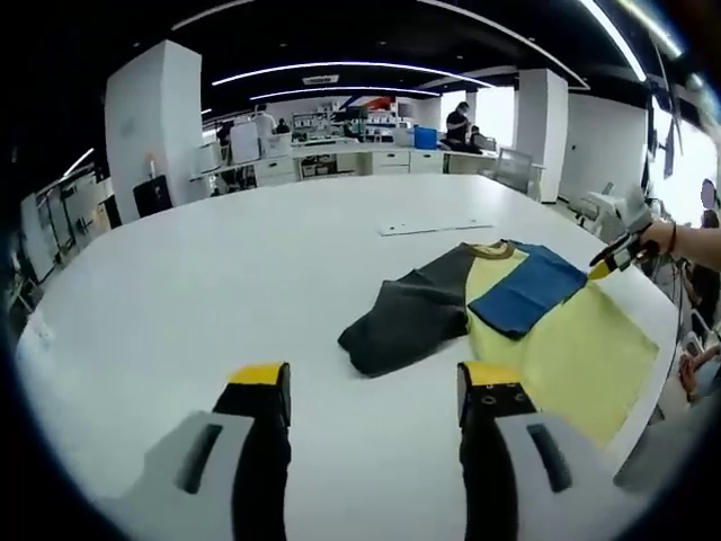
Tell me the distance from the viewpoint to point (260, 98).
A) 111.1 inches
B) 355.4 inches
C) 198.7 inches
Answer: C
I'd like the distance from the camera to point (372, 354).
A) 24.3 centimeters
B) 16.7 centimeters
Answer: A
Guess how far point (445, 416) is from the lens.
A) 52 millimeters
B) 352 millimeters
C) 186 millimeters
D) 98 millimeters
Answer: C
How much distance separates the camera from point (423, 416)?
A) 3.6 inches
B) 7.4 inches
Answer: B
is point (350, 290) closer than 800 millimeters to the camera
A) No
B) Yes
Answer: B
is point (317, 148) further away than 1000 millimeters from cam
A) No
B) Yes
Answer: B
